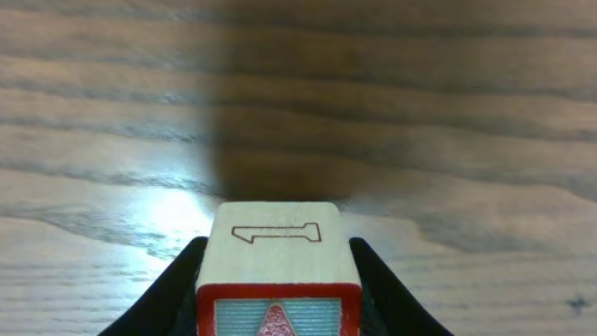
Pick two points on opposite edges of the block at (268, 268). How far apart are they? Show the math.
Real size ≈ 3.0 cm
Endpoints: (200, 268), (356, 268)
Apparent size = 356 − 200 = 156 px
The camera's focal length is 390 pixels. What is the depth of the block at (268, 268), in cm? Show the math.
Distance from the camera = focal length × real size ÷ apparent size = 390 × 3.0 ÷ 156 = 7.5 cm
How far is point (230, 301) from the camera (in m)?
0.070
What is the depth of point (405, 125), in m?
0.107
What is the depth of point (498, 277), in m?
0.114
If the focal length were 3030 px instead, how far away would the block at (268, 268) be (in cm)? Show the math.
Distance from the camera = focal length × real size ÷ apparent size = 3030 × 3.0 ÷ 156 = 58.3 cm
